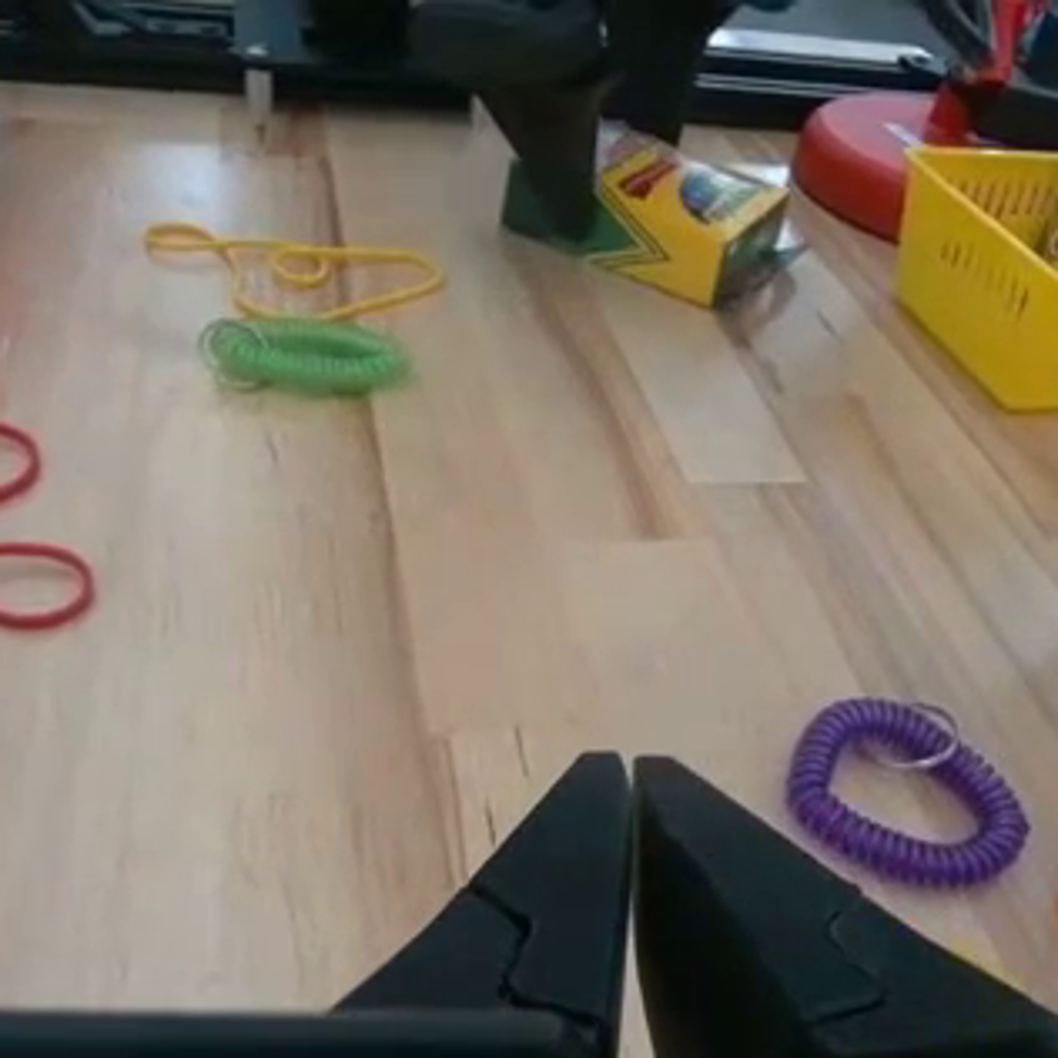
- Is the purple coil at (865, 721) wider than 0.1 m in width?
a: No b: Yes
- a
- State which way the purple coil must move sideways for it to be horizontally centred in the photo.
a: right b: left
- b
